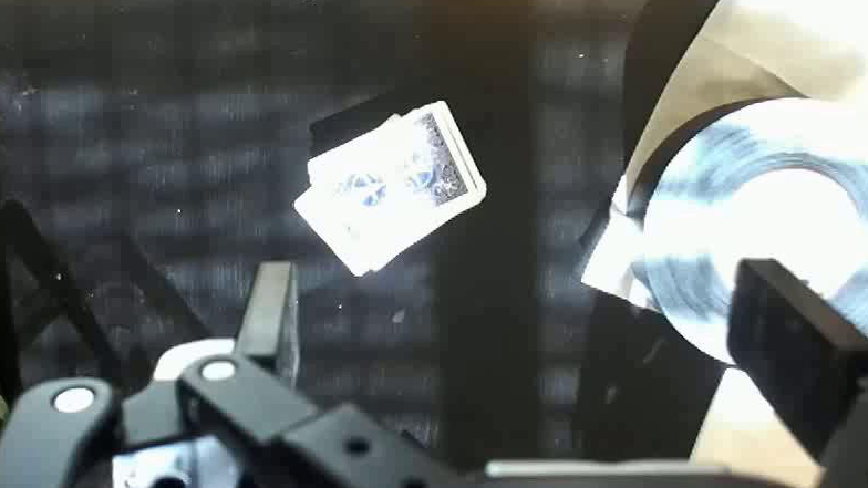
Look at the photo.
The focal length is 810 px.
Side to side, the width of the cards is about 7.8 cm.
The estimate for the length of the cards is 11.1 cm.
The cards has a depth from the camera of 51.0 cm.
